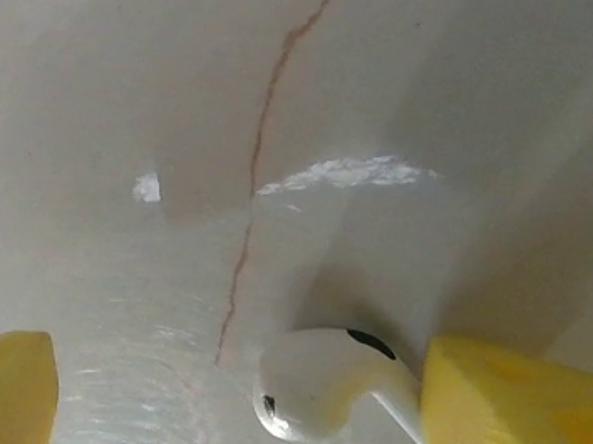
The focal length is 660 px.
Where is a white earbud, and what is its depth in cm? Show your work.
Location: (317, 372)
Opposite edges: (256, 380), (417, 392)
Size in pixels = √((417 - 256)² + (392 - 380)²) = 161 px
Actual size ≈ 2.3 cm
Distance = focal length × actual size / size in pixels = 660 × 2.3 / 161 = 9.4 cm
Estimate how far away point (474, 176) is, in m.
0.08
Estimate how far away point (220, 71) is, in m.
0.08
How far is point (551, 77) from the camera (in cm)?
6.9
